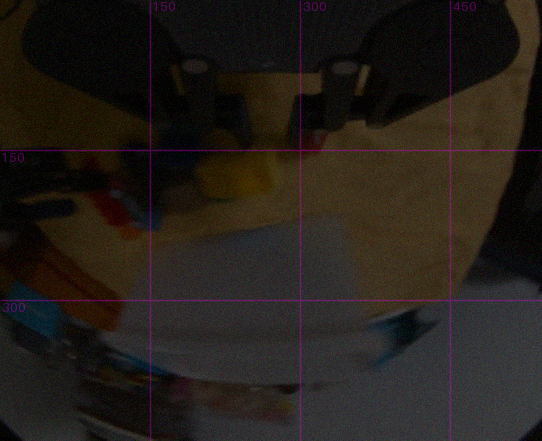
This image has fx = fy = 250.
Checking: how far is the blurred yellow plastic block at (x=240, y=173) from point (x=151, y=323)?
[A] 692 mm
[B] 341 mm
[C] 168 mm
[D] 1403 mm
[C] 168 mm
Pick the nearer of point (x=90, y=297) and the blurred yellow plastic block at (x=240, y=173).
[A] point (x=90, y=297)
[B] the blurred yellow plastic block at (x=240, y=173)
[B] the blurred yellow plastic block at (x=240, y=173)
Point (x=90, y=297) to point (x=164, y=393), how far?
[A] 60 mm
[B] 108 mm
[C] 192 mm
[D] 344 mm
[D] 344 mm
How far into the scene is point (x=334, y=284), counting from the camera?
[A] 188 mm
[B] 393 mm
[A] 188 mm
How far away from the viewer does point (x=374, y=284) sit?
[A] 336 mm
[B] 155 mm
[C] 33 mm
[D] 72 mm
[A] 336 mm
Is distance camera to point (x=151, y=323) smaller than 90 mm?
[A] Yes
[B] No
[B] No
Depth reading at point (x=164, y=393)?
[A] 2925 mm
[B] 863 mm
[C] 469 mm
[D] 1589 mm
[C] 469 mm
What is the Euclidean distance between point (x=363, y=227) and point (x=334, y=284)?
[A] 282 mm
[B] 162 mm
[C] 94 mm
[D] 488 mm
[C] 94 mm
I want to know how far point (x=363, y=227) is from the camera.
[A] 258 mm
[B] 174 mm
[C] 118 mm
[A] 258 mm
